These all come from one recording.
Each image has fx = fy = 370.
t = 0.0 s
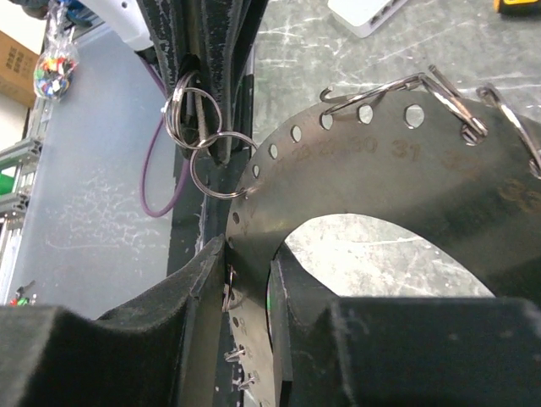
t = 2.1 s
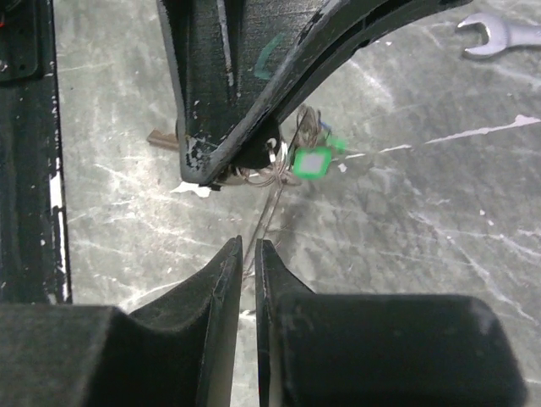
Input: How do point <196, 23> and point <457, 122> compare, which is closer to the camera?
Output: point <196, 23>
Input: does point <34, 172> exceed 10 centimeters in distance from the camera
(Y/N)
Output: Y
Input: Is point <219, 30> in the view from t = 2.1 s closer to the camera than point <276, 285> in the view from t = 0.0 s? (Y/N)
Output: N
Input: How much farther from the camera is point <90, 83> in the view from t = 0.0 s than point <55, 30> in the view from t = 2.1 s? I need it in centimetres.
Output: 35.5
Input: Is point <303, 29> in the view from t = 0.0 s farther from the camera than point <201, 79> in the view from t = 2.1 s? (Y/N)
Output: Y
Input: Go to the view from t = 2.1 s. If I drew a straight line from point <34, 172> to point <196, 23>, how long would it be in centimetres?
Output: 28.9
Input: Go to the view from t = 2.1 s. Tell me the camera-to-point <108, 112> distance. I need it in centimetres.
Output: 34.8
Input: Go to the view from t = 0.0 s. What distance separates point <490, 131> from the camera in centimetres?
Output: 7.4
